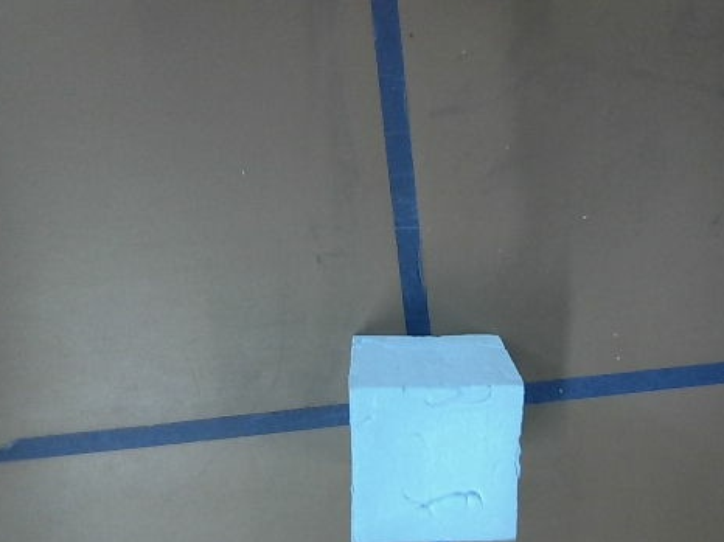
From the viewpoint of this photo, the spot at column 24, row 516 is 0.312 meters away.
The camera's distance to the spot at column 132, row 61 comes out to 0.273 meters.
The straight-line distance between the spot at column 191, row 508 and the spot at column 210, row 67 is 0.180 meters.
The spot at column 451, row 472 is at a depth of 0.241 meters.
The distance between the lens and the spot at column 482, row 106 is 0.271 meters.
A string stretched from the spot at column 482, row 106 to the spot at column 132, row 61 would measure 0.128 meters.
